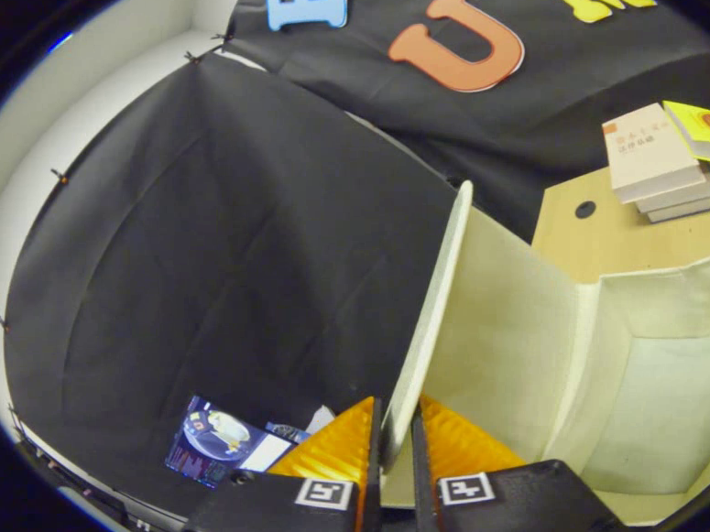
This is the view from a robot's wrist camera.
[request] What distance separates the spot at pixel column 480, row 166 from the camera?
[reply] ~33.9 inches.
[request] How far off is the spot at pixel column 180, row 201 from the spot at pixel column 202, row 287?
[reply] ~12.2 inches.
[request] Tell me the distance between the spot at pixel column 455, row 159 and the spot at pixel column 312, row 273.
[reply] ~24.4 inches.
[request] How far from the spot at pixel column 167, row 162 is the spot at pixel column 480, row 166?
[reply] ~40.4 inches.
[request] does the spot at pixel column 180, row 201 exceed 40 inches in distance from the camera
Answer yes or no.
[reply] No.
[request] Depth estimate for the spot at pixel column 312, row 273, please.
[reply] ~34.2 inches.
